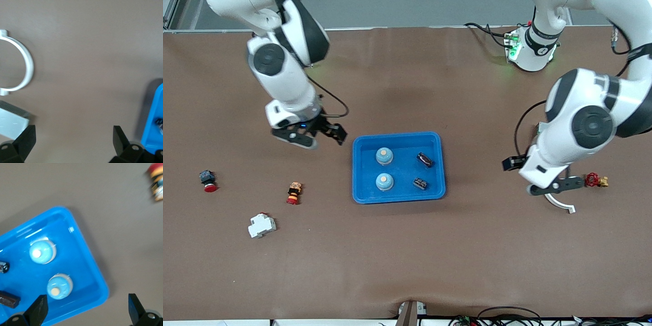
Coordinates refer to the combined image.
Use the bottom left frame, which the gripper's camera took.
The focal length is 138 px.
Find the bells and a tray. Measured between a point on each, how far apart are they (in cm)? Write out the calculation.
Bells: at (42, 252), depth: about 32.8 cm
Tray: at (96, 267), depth: about 32.9 cm
Difference in the image plane: about 13.4 cm
Depth difference = 32.9 - 32.8 = 0.1 cm
Total distance = sqrt(difference in the image plane^2 + depth difference^2) = sqrt(13.4^2 + 0.1^2) = 13.4 cm
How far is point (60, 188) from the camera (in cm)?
34.7
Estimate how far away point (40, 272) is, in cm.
37.3
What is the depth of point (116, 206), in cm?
34.1
